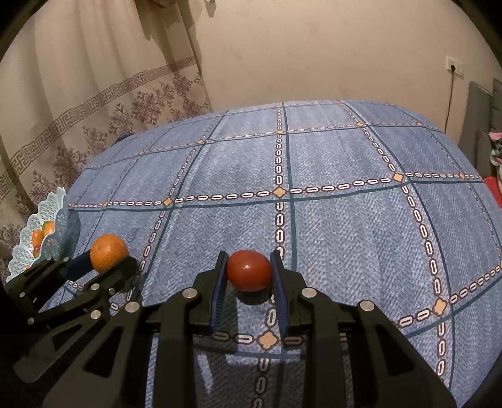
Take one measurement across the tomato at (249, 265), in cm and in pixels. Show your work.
Actual size ≈ 2.5 cm
Edge pixels: (249, 249), (249, 292)
Size in the image = 292 − 249 = 43 px
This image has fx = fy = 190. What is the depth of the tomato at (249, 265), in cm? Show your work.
Distance from the camera = focal length × actual size / size in the image = 190 × 2.5 / 43 = 11.0 cm
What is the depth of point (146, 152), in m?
0.317
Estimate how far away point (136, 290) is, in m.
0.141
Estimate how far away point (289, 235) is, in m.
0.151
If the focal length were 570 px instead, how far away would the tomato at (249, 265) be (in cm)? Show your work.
Distance from the camera = focal length × actual size / size in the image = 570 × 2.5 / 43 = 33.1 cm
